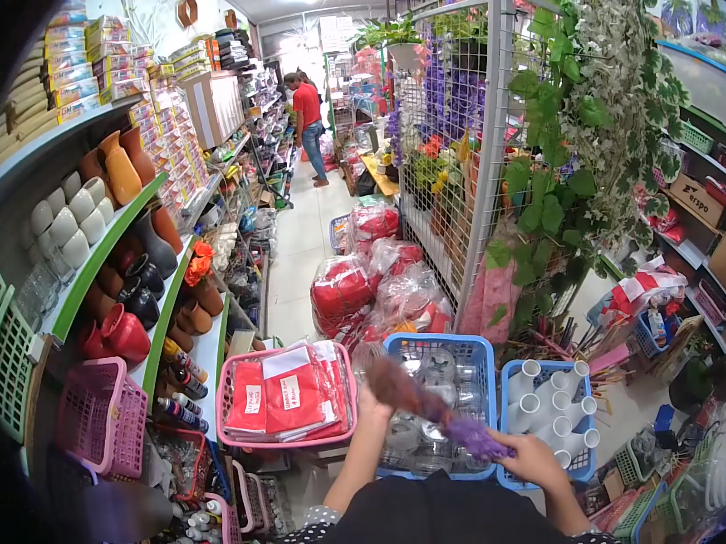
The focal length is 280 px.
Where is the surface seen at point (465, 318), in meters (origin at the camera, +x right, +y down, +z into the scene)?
(0.382, 0.176, 0.987)

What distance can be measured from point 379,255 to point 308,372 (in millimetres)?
727

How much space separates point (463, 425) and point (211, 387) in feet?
3.485

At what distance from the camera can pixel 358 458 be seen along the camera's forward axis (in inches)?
15.17

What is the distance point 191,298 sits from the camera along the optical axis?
3.746 feet

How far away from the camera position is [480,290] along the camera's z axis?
34.07 inches

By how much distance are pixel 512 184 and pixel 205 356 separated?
54.05 inches

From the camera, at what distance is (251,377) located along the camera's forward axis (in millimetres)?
822

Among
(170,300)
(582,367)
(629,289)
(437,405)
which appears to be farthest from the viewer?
(629,289)

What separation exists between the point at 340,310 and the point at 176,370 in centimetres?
88.6

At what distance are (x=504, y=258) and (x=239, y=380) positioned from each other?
0.916m

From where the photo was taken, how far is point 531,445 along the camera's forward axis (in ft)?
0.957

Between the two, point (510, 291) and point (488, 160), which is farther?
point (510, 291)

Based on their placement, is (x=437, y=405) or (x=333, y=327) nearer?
(x=437, y=405)

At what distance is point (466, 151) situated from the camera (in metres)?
0.727

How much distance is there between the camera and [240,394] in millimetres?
784

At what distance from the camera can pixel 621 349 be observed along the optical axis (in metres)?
0.779

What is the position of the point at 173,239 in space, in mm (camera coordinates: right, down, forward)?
(-848, -136, 1017)

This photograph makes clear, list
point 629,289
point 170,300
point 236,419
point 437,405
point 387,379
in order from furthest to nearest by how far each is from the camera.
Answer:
point 629,289 → point 170,300 → point 236,419 → point 387,379 → point 437,405

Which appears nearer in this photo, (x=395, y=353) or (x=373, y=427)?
(x=373, y=427)

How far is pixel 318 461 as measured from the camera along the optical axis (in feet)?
3.921

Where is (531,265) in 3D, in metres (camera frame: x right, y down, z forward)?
(0.511, -0.019, 0.739)

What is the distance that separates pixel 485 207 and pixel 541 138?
0.256 meters
